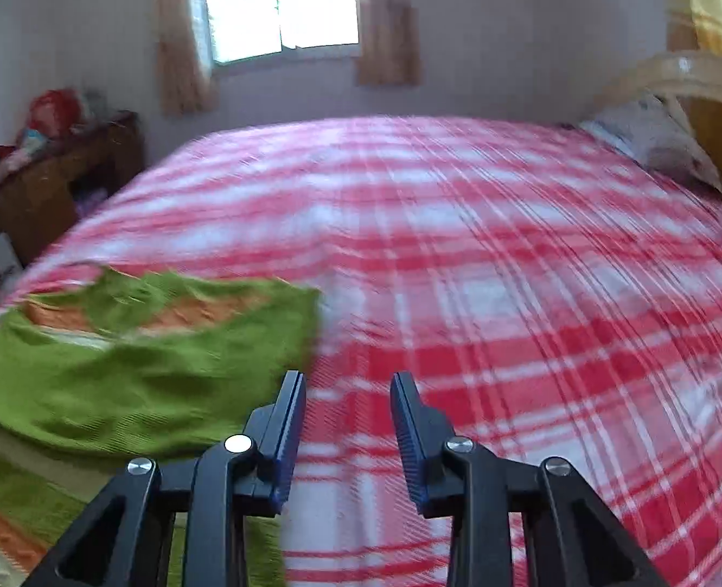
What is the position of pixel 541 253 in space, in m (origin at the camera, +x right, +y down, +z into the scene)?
(0.199, -0.044, 0.329)

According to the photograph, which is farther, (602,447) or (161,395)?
(161,395)

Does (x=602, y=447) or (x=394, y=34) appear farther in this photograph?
(x=394, y=34)

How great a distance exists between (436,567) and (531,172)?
65.0cm

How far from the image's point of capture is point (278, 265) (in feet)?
1.085

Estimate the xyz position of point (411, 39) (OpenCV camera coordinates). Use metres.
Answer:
(0.309, -1.427, 1.469)

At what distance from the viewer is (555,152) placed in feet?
2.359

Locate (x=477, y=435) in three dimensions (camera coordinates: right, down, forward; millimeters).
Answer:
(69, 83, 175)

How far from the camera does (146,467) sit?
0.204ft

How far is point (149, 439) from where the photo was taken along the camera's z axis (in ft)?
0.527

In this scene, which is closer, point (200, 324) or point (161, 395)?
point (161, 395)

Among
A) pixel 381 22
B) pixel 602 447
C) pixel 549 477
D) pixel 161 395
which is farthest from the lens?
pixel 381 22

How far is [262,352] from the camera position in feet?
0.714

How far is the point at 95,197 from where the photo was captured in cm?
142.3

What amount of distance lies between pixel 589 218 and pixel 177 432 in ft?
1.784

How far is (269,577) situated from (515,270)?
1.037 feet

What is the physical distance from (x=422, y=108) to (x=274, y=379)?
2013 millimetres

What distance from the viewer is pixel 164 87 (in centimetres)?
150.6

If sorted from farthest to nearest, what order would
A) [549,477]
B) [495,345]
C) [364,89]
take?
[364,89] > [495,345] > [549,477]

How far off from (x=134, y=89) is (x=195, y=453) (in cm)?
244.7

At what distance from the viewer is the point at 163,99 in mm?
1557

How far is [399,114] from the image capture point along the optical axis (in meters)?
1.819

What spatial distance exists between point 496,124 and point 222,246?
1080mm
